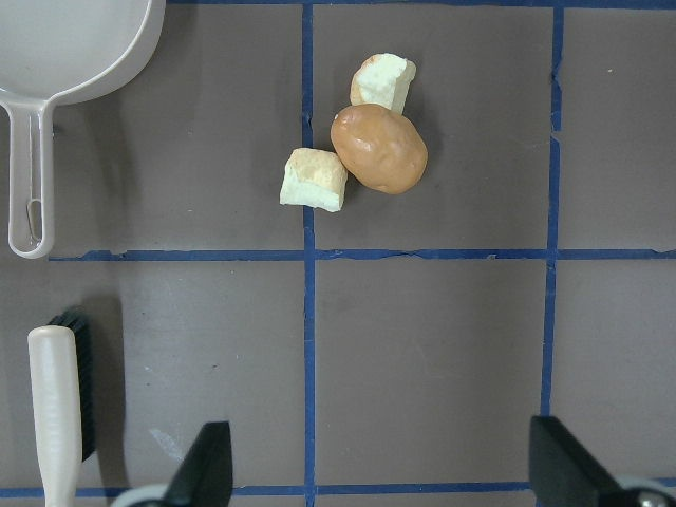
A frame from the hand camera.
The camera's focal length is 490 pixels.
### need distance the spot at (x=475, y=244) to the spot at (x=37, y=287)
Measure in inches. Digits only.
16.7

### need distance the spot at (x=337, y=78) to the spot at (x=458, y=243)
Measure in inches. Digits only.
7.6

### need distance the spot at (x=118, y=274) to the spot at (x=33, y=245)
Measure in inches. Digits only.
3.3

